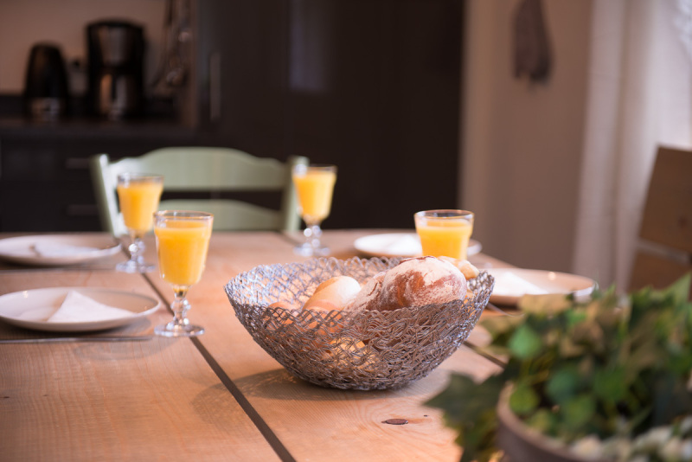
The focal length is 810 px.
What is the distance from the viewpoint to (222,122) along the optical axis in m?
3.15

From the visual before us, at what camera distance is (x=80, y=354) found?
90 cm

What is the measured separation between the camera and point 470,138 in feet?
11.1

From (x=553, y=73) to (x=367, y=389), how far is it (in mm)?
2229

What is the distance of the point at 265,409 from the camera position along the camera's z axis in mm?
737

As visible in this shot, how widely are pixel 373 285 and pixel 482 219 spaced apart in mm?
2645

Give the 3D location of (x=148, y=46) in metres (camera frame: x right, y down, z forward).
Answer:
(-0.94, -0.88, 3.86)

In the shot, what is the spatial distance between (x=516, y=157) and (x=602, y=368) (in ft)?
9.08

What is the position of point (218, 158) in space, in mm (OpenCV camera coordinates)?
(-326, -185, 2078)

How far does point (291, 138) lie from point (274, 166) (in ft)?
3.74

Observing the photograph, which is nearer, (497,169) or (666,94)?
(666,94)

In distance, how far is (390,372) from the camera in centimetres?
75

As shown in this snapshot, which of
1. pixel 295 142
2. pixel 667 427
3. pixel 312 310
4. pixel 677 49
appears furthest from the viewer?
pixel 295 142

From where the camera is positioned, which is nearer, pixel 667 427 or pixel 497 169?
pixel 667 427

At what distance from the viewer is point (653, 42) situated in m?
2.31

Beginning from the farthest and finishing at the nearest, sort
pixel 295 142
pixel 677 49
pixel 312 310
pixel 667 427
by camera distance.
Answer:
pixel 295 142 > pixel 677 49 > pixel 312 310 > pixel 667 427

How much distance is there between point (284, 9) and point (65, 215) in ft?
3.79

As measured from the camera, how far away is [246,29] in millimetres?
3105

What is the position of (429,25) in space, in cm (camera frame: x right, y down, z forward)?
(33, -82, 324)

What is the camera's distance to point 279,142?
3.19 metres

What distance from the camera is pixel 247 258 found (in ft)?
4.76

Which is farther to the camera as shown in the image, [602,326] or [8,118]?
[8,118]

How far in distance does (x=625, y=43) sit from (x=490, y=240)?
1095mm
